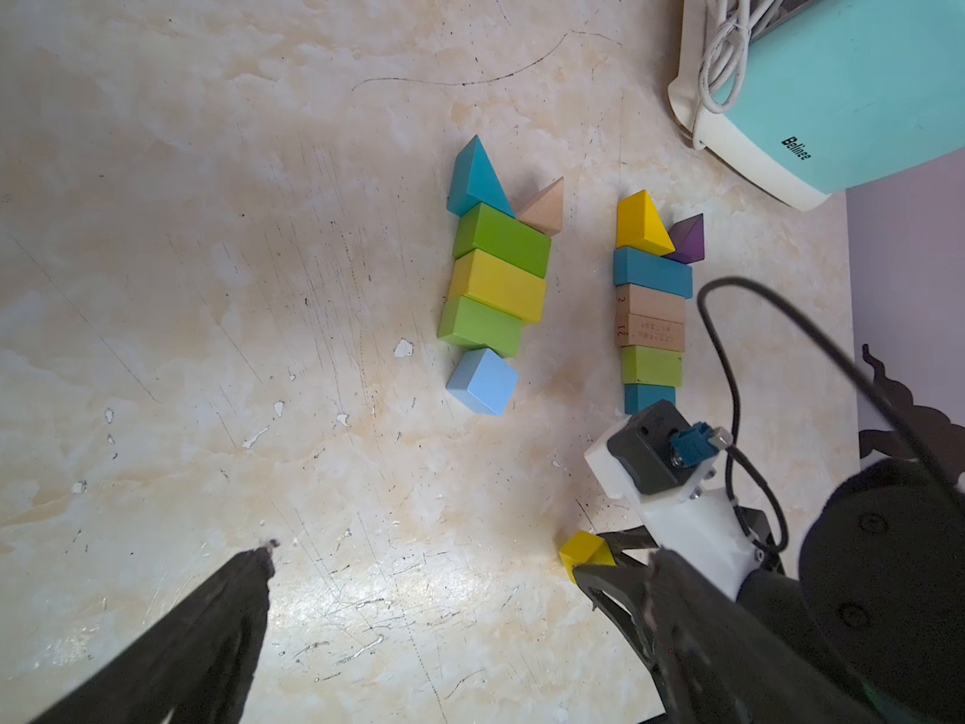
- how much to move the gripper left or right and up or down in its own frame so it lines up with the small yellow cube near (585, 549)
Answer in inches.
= 3.9 right and 6.6 down
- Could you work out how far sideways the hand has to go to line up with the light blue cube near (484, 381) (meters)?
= 0.022 right
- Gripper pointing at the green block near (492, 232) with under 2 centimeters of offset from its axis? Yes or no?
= No.
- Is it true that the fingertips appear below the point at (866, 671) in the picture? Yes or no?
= No.
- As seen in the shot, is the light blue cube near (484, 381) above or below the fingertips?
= Above.
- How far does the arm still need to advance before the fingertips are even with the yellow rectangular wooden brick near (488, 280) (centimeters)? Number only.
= 18.8
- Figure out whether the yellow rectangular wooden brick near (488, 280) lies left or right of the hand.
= right
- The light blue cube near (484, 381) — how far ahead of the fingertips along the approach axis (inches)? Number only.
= 6.1
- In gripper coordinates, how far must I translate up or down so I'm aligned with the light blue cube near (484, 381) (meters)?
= 0.043 down
